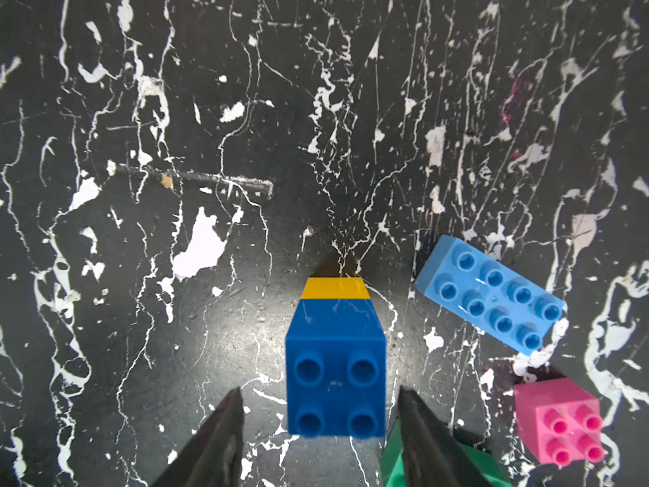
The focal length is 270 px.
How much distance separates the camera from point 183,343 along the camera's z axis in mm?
167

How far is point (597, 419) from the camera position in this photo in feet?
0.45

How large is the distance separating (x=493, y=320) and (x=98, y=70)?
0.25 meters

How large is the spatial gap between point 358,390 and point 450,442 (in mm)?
26

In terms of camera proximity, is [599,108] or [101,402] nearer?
[599,108]

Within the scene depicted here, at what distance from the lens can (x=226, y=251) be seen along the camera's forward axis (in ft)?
0.53

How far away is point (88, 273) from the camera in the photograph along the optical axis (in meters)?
0.17

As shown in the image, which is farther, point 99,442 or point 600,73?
point 99,442

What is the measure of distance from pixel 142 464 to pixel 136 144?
19.0cm

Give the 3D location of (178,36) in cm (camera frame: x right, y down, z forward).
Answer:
(-7.9, -10.5, 14.9)

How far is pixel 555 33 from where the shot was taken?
0.460ft

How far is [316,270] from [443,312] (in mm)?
78

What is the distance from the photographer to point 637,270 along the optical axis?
0.15 meters

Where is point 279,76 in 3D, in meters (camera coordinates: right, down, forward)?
(-0.025, -0.085, 0.148)

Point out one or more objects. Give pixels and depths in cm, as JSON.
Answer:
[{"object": "pink brick", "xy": [557, 422], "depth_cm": 13.8}, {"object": "light blue brick", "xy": [489, 294], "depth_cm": 13.7}, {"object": "dark blue brick", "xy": [336, 371], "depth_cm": 8.2}, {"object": "yellow brick", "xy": [336, 289], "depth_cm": 13.4}]

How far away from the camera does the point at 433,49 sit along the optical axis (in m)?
0.14

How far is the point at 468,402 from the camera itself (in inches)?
6.45
